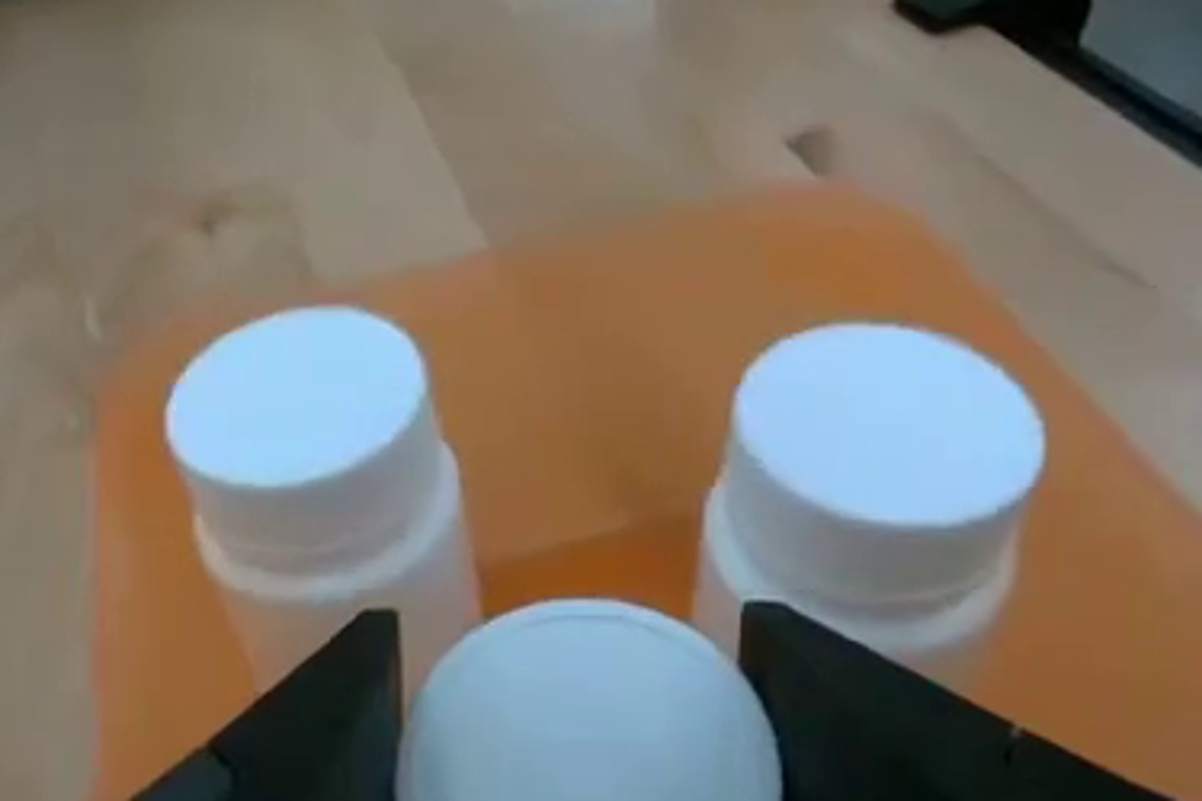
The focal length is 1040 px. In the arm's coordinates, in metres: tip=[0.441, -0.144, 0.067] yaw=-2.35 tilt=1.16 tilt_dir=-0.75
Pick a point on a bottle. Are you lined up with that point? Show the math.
Bottle: pixel (588, 780)
Where the gripper would land if it went straight down: (563, 640)
Offset right in the picture ≈ 0.001 m
Offset up in the picture ≈ -0.022 m
Picture right, in the arm's axes = (cos(yaw), sin(yaw)) = (cos(-2.35), sin(-2.35)) = (-0.703, -0.711)
Picture up, in the arm's axes = (-sin(yaw), cos(yaw)) = (0.711, -0.703)
Move = offset right × picture right + offset up × picture up = 0.001 × (-0.703, -0.711) + (-0.022) × (0.711, -0.703) = (-0.016, 0.015) m
Goal = tip + move = (0.441, -0.144) + (-0.016, 0.015) = (0.425, -0.129) m
Distance to move = √((-0.016)² + 0.015²) = 0.022 m
Lined up (within 0.02 m)? 0.022 ≥ 0.02, so no
